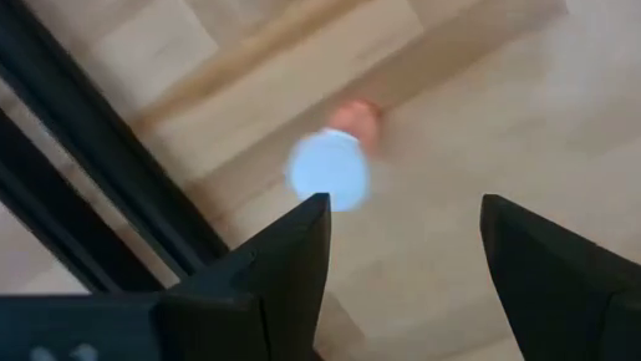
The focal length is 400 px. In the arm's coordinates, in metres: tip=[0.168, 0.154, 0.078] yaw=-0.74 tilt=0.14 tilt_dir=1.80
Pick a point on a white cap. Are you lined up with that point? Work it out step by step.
White cap: at (331, 166)
Going straight down, the gripper lands at: (413, 134)
Error right in the image: about -0.026 m
Error up in the image: about 0.005 m, ignoring height (the point only appears below the landing spot because of the viewpoint)
Image right, in the arm's axes = (cos(yaw), sin(yaw)) = (cos(-0.74), sin(-0.74)) = (0.738, -0.674)
Image up, in the arm's axes = (-sin(yaw), cos(yaw)) = (0.674, 0.738)
Move = error right * image right + error up * image up = -0.026 * (0.738, -0.674) + 0.005 * (0.674, 0.738) = (-0.016, 0.021) m
Goal = tip + move = (0.168, 0.154) + (-0.016, 0.021) = (0.152, 0.175) m
Length of the move = sqrt((-0.016)^2 + 0.021^2) = 0.026 m
Lined up (within 0.02 m)? 0.026 >= 0.02, so no
